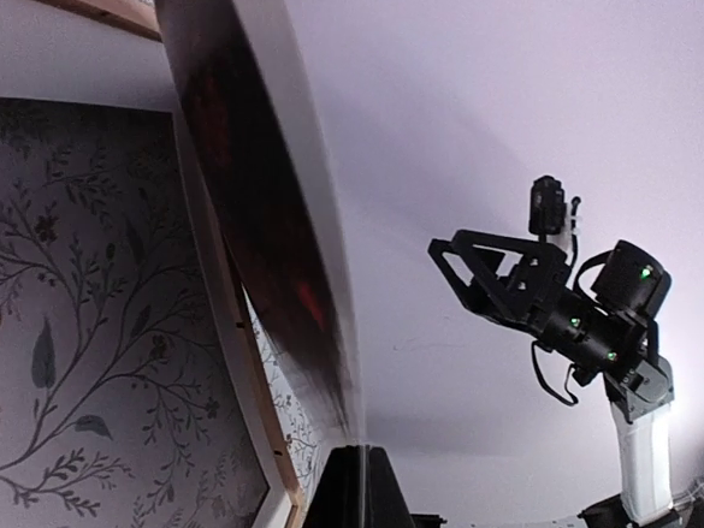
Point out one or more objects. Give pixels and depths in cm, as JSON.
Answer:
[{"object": "bench", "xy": [84, 336], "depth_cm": 17.3}]

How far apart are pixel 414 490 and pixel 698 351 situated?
562 millimetres

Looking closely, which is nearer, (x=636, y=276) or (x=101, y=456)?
(x=101, y=456)

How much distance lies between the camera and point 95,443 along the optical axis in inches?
6.47

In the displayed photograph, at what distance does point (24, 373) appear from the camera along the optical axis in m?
0.132

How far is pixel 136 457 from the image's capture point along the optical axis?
0.625ft

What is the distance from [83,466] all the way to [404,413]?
527 millimetres

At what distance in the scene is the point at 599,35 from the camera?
0.454 metres

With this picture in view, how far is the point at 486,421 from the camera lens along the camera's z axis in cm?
59.7

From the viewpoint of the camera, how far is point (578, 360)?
34.2 centimetres

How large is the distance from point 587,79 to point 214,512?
2.153ft

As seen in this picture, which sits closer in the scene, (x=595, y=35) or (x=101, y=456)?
(x=101, y=456)

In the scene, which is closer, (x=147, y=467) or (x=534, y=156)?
(x=147, y=467)

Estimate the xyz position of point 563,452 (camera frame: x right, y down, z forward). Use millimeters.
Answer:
(362, 326, 589)

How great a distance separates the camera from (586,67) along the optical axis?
46.9cm

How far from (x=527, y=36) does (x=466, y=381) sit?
51.3 centimetres

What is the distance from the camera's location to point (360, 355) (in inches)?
23.81

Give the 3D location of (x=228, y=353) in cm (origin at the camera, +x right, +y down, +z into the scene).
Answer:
(-9.8, 7.1, 31.0)
